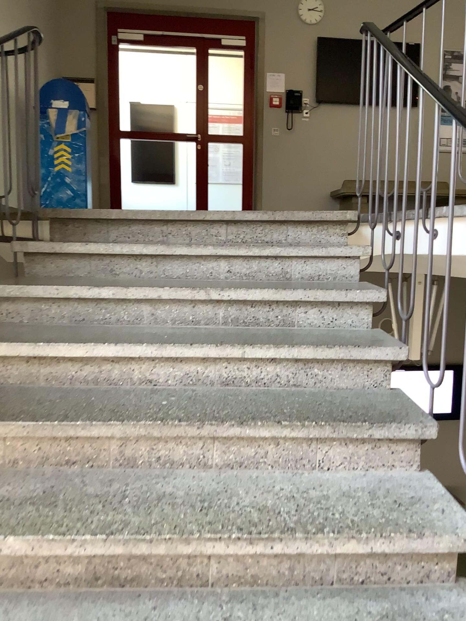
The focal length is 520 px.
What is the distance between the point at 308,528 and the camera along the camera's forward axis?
124 centimetres

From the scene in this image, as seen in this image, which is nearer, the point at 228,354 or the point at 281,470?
the point at 281,470

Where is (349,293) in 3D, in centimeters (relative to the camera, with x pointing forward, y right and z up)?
(220, 50, 4)

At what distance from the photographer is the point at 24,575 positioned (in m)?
1.26

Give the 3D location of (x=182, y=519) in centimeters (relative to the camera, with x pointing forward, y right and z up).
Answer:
(127, -12, -53)

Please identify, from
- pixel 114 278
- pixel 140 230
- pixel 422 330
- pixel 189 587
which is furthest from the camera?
pixel 140 230

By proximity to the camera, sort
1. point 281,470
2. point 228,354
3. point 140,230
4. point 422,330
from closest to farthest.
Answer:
point 281,470 → point 422,330 → point 228,354 → point 140,230

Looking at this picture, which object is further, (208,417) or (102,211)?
(102,211)

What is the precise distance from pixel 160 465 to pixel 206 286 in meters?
0.92

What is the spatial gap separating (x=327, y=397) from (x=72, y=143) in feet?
11.3

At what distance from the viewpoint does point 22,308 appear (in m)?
2.12

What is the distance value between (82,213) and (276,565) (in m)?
2.00

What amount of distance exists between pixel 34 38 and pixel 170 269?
157 centimetres

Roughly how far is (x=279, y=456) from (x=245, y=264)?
108 centimetres

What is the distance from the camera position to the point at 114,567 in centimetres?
126

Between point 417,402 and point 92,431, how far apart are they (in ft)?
3.27

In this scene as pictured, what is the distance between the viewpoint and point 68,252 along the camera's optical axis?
97.7 inches

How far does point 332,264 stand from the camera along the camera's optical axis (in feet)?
7.81

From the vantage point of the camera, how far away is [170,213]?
2639 mm

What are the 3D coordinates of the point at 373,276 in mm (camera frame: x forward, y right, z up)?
(2262, 621, 119)

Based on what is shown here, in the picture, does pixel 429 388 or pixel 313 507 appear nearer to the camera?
pixel 313 507

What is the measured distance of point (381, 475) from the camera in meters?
1.51

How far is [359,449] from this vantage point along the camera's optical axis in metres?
1.54
